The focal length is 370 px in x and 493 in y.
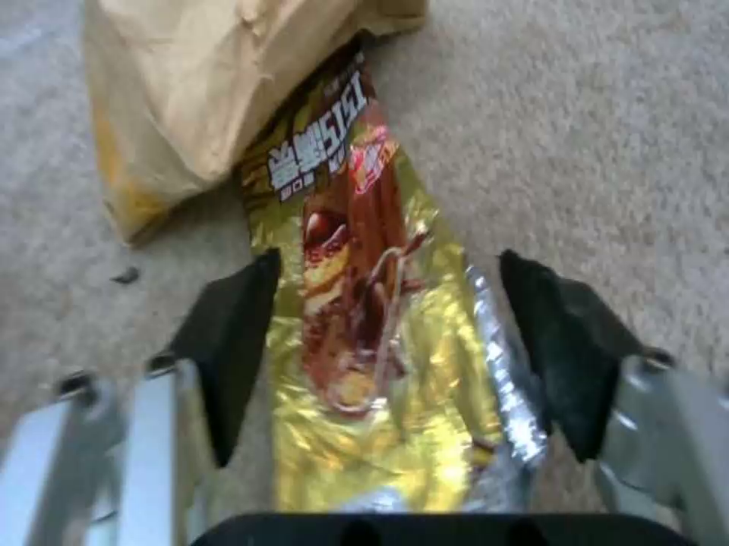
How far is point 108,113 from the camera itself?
14.7 centimetres

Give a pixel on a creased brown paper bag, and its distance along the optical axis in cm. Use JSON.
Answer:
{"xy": [197, 98], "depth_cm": 13.1}

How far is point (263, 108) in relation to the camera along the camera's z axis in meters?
0.14

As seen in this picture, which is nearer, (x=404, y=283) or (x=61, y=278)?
(x=404, y=283)

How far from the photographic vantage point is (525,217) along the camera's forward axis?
6.12 inches

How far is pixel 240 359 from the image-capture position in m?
0.09

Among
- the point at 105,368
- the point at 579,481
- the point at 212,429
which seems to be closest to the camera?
the point at 212,429

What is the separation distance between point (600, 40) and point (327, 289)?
0.549ft

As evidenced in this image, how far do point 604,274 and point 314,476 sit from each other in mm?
121

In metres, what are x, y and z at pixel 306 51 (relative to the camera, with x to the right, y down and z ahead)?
(-0.024, -0.068, 0.150)

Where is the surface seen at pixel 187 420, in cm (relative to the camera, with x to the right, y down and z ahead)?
(-3.4, 2.1, 7.2)

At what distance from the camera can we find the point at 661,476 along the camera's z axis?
0.230ft

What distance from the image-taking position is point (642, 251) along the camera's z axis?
14.2 cm

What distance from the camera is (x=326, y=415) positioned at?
12.2cm

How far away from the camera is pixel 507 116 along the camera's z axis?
0.18 metres

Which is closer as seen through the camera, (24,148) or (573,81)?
(573,81)

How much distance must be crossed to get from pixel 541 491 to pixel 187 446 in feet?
0.35

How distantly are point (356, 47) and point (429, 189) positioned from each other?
0.210ft
